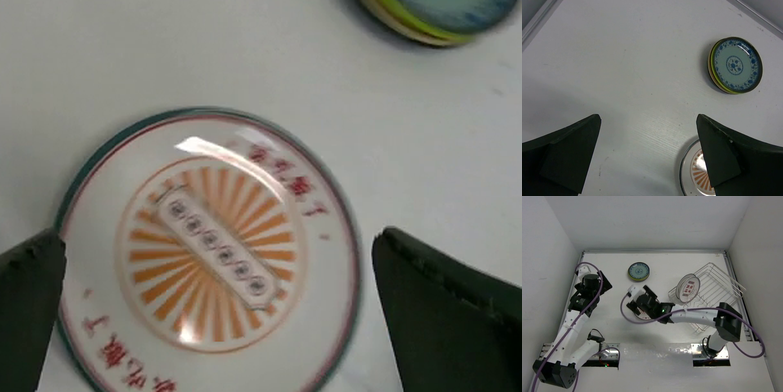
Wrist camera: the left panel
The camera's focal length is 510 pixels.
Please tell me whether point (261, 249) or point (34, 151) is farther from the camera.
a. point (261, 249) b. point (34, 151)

a. point (261, 249)

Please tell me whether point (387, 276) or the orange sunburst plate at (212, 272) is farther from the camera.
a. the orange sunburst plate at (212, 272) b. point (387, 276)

a. the orange sunburst plate at (212, 272)

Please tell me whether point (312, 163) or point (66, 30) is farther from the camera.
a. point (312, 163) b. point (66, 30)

a. point (312, 163)

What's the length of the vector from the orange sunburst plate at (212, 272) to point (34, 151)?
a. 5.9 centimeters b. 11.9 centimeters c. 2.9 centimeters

b. 11.9 centimeters

